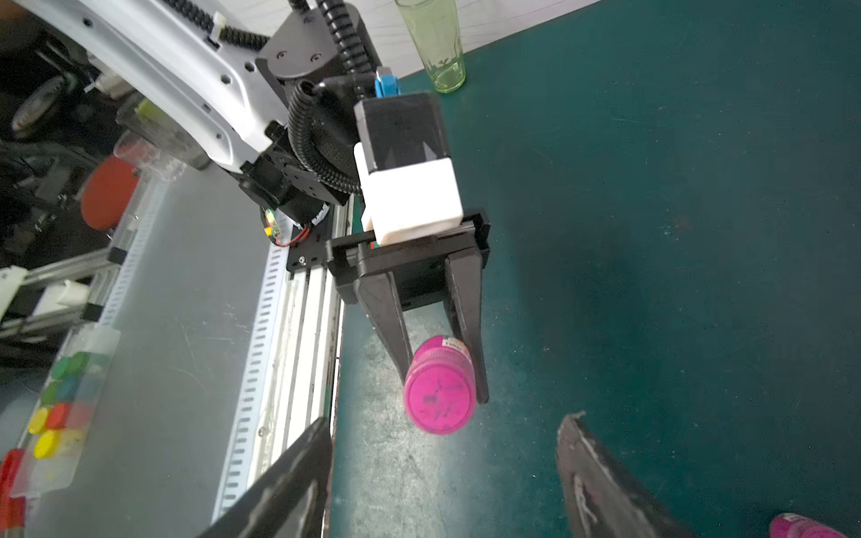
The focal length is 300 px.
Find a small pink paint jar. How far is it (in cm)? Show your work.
Position in the image: (441, 376)
Edges: (404, 385), (475, 385)
Span in pixels = 475 - 404 = 71 px
Actual span ≈ 3.2 cm
Depth = focal length * actual span / span in pixels = 300 * 3.2 / 71 = 13.5 cm
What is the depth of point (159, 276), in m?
0.574
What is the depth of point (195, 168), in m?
0.686
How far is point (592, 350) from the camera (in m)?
0.314
